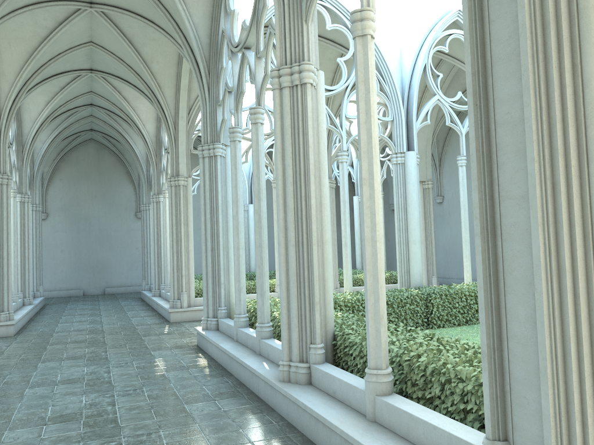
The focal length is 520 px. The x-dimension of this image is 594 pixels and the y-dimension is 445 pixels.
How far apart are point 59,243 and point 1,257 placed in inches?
507

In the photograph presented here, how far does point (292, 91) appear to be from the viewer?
6121 millimetres

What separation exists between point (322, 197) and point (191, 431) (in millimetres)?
2990

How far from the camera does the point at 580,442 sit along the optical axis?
95.4 inches

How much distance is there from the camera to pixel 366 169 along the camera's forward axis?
4.66 meters

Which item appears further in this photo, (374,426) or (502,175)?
(374,426)

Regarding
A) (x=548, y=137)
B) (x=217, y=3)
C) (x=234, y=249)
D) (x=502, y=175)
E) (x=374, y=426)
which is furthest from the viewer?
(x=217, y=3)

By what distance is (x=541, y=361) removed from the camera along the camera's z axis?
2509mm

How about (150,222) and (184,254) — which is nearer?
(184,254)

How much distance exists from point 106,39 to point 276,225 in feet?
23.0

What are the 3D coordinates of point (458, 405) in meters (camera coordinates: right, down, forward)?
(1.29, 1.47, 4.13)

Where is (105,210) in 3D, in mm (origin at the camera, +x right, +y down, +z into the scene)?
(-9658, -629, 25957)

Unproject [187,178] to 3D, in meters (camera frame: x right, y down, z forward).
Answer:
(-3.16, -1.28, 14.84)

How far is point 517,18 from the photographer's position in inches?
107

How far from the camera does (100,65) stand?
15.7 m

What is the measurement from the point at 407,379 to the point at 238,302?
461 centimetres

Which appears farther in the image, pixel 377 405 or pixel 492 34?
pixel 377 405

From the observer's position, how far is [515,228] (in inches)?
108

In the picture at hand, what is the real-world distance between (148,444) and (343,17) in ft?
32.4

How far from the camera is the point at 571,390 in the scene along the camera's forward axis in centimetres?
244

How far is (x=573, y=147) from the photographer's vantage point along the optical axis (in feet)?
8.15

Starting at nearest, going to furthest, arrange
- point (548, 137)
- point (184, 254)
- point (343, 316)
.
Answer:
point (548, 137) < point (343, 316) < point (184, 254)

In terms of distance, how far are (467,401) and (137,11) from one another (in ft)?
34.9
